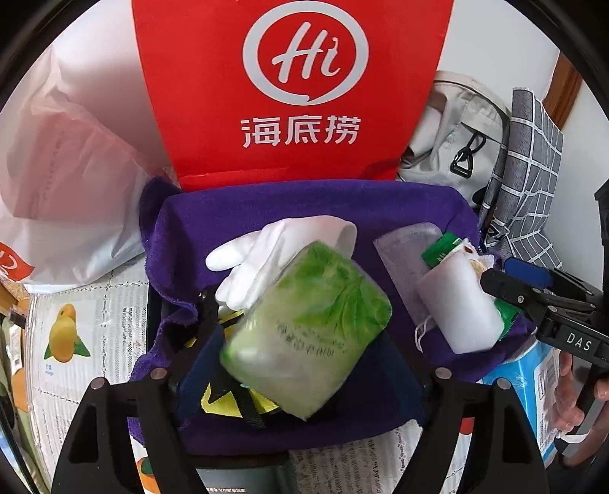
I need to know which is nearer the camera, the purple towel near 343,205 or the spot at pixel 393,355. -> spot at pixel 393,355
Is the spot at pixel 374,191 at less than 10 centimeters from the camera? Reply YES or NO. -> NO.
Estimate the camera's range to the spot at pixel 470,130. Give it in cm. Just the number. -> 18.4
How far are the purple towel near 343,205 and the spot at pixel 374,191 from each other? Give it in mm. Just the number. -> 37
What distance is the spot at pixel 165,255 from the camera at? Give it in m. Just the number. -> 0.166
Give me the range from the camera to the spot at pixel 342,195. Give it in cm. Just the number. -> 21.8
